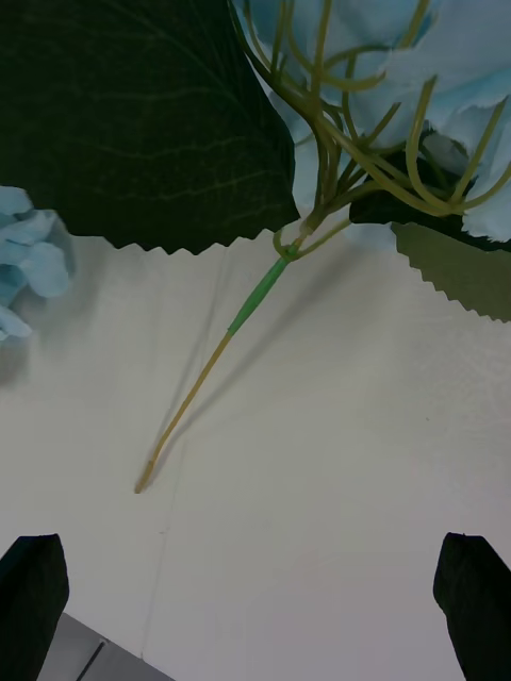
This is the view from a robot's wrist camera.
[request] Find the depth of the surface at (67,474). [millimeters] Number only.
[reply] 297
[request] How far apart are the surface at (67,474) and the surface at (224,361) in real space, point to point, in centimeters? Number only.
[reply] 16.7
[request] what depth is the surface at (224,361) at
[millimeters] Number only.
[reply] 214
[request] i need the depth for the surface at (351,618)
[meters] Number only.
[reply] 0.251
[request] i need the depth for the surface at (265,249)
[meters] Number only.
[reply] 0.184
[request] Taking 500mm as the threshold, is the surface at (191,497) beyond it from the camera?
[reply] no
